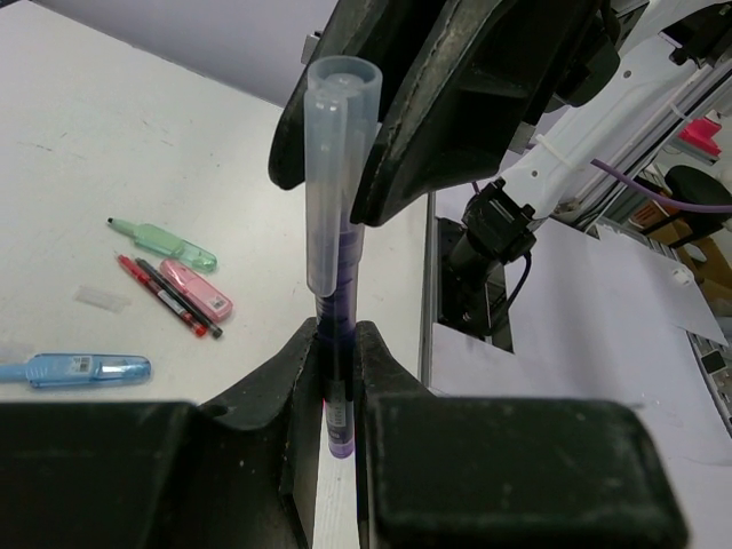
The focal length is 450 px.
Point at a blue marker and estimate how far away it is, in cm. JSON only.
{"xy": [47, 371], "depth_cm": 34.3}
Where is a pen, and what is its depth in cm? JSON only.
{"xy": [126, 262], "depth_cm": 43.7}
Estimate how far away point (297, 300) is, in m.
0.495
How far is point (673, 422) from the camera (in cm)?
60.8
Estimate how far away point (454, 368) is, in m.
0.517
